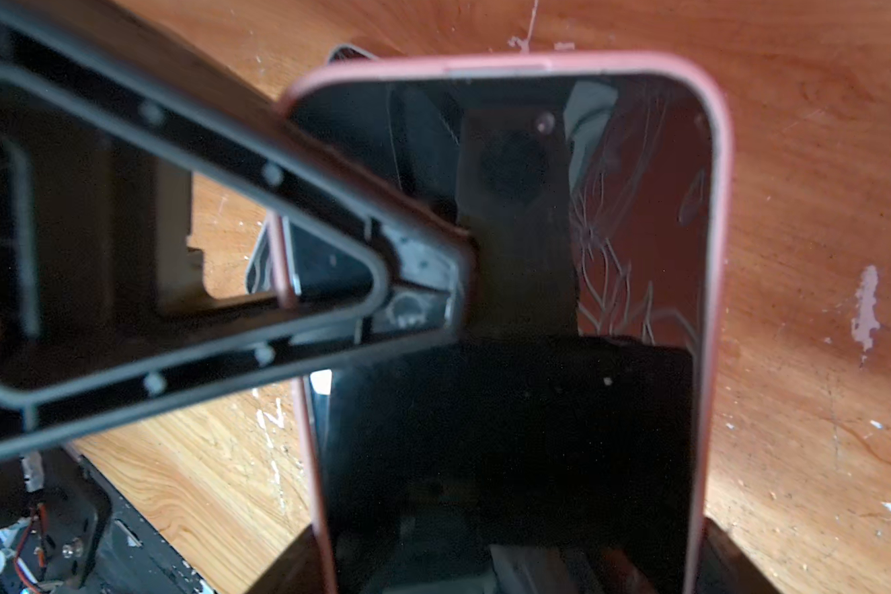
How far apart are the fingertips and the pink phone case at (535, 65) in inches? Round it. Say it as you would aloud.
Three inches.
